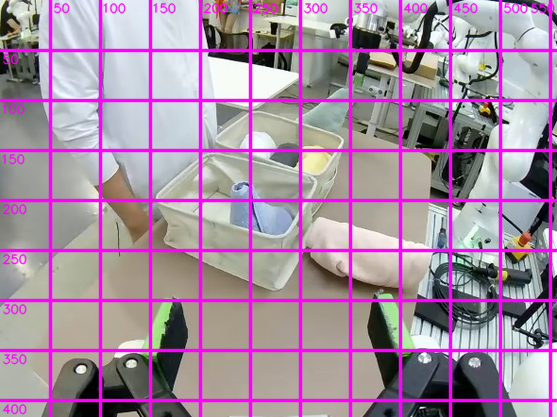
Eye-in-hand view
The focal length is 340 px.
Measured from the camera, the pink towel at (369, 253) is 643mm away.
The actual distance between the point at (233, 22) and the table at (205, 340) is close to 4083mm.
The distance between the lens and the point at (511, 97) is 2067mm.
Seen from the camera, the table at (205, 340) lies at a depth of 551mm.
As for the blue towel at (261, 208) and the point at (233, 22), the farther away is the point at (233, 22).
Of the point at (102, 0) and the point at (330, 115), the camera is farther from the point at (330, 115).
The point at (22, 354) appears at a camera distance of 1180mm.
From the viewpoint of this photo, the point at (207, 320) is 583mm away.
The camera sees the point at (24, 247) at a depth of 1693mm.
